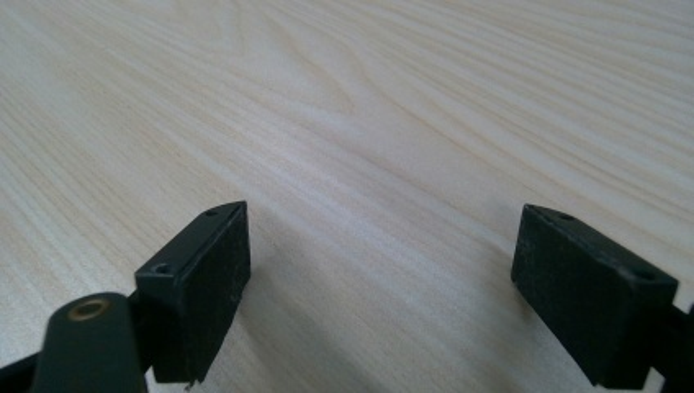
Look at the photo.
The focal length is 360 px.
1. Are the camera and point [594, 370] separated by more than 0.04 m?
yes
